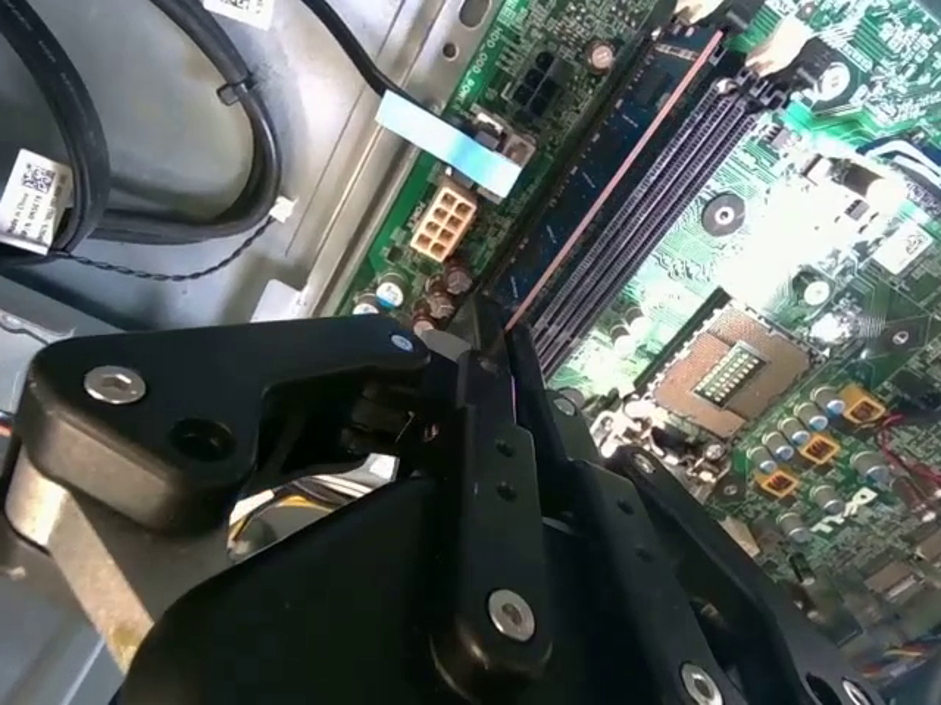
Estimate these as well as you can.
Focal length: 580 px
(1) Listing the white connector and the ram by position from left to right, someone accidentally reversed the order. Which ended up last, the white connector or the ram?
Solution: the white connector
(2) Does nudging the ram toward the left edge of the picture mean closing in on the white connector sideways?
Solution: yes
